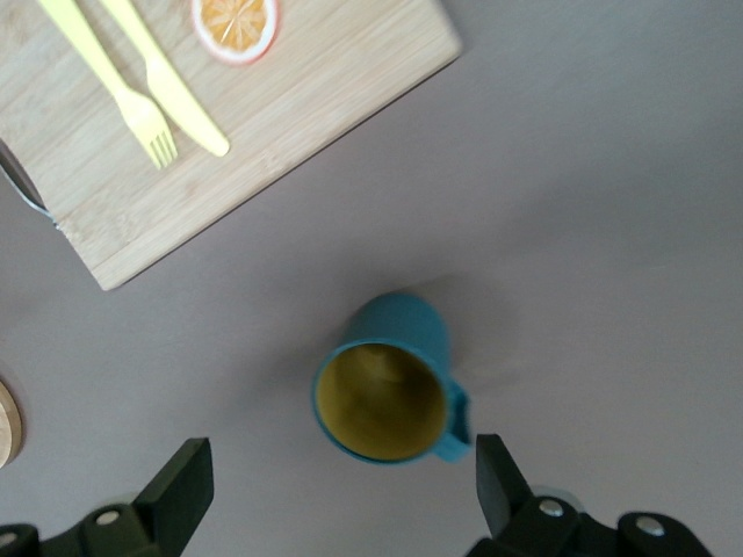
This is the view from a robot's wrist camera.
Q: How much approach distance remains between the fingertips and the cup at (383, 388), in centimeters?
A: approximately 16.5 cm
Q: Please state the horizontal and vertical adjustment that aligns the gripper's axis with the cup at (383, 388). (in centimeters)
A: 1.9 cm right / 4.0 cm down
